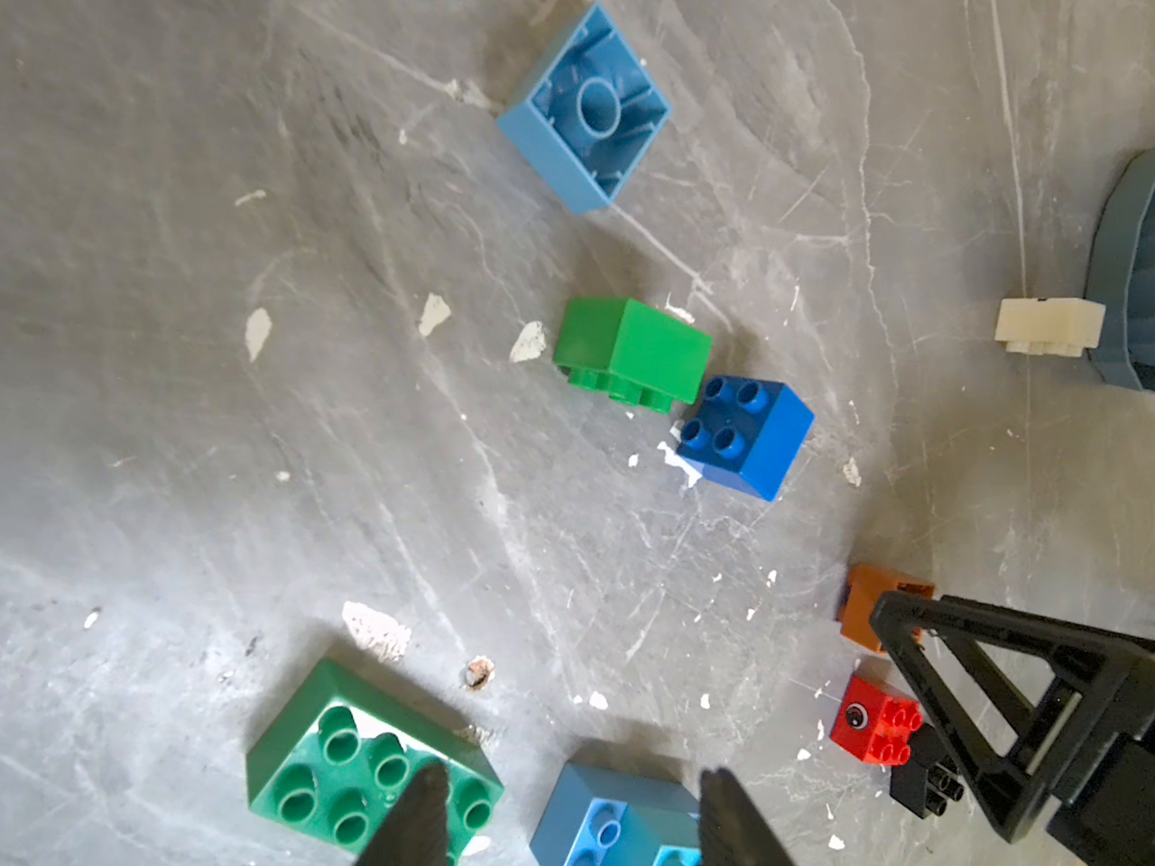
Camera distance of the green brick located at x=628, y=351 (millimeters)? 160 mm
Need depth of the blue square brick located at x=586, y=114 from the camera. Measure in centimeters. 16.0 cm
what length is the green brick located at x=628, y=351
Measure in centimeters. 4.3 cm
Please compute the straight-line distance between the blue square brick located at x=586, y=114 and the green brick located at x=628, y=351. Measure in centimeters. 6.0 cm
